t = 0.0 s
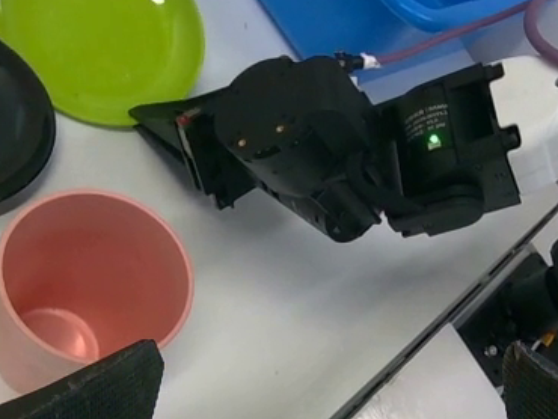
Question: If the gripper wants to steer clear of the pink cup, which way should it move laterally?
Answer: Right.

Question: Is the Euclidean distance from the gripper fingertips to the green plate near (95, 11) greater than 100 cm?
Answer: No.

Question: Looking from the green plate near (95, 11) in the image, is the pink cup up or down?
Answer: Down.

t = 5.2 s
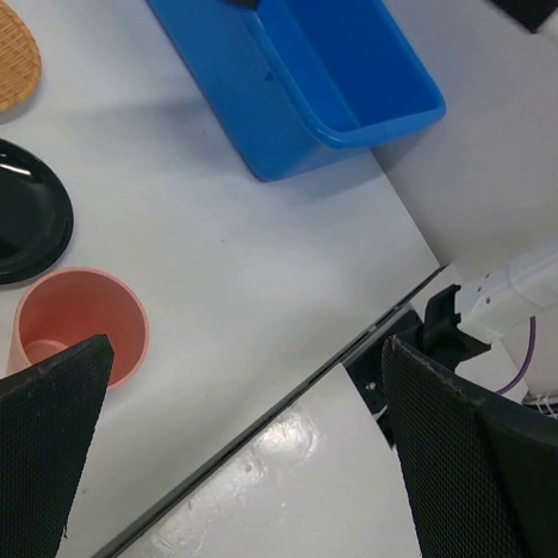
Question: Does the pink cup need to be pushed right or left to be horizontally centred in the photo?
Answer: Right.

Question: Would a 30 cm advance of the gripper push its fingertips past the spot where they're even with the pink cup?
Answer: Yes.

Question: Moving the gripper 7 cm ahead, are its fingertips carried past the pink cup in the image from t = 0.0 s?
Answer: No.

